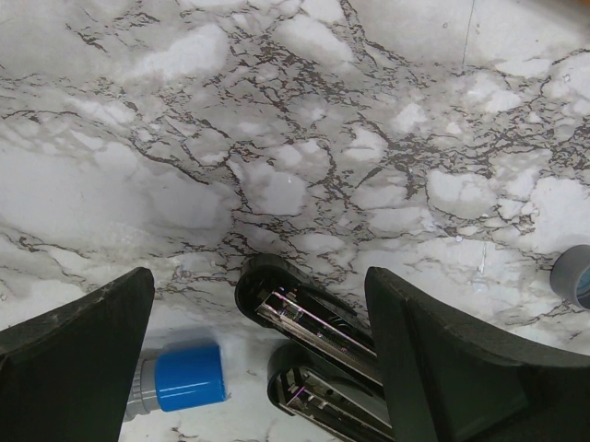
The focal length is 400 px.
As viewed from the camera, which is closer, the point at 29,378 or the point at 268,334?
the point at 29,378

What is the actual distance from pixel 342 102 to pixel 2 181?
6.05 inches

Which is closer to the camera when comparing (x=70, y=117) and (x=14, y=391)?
(x=14, y=391)

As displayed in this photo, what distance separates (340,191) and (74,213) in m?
0.123

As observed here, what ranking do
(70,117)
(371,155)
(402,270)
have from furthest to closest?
(402,270), (371,155), (70,117)

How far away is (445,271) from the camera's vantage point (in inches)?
8.48

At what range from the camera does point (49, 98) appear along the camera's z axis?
0.162 metres

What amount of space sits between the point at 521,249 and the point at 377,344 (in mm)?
129

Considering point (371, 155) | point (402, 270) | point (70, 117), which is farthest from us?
point (402, 270)

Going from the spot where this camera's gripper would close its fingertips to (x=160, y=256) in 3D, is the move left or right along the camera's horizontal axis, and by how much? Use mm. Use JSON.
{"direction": "left", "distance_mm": 51}

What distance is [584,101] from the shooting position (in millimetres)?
200

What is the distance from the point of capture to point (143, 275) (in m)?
0.134

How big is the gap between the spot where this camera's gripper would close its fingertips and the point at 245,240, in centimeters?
4.7

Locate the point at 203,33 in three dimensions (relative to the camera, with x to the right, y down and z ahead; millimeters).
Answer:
(-38, -78, 164)

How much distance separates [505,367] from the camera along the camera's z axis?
63 mm

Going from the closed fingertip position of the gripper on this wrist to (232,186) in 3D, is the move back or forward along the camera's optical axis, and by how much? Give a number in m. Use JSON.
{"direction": "forward", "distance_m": 0.036}

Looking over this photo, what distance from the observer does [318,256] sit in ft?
0.660

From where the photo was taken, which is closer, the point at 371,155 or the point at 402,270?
the point at 371,155

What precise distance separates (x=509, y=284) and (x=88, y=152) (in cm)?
22.5

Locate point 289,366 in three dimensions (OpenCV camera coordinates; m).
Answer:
(-0.003, 0.071, 0.194)

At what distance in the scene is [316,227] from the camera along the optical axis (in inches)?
7.74

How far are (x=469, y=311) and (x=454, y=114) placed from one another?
109 millimetres

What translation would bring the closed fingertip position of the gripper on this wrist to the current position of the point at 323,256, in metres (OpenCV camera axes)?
(0.027, -0.003, 0.053)

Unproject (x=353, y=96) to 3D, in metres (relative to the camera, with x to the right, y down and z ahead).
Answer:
(0.026, -0.056, 0.181)

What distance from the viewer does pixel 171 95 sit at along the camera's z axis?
6.65 inches

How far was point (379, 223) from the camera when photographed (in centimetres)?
20.1

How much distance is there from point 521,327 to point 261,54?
8.16 inches
